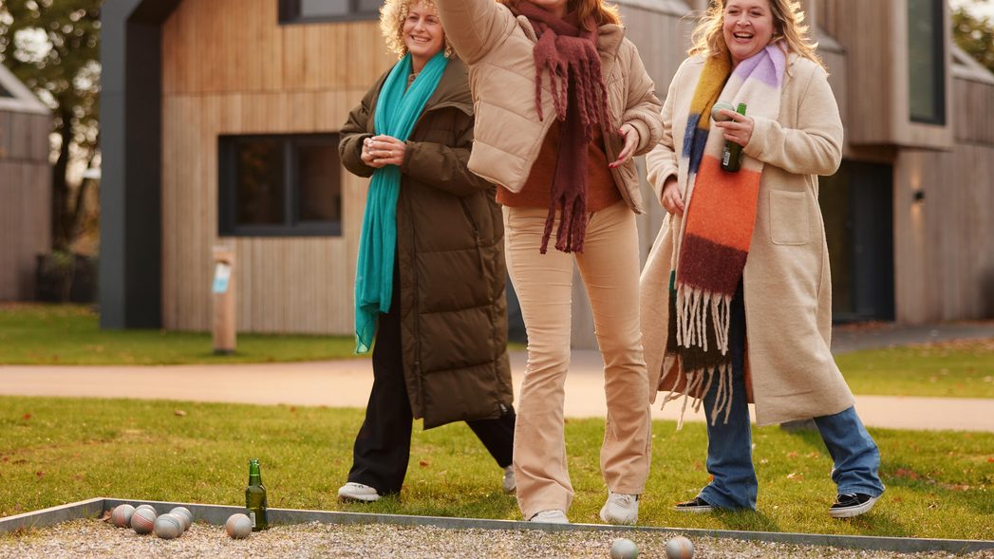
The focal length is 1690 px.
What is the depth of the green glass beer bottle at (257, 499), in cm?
568.4
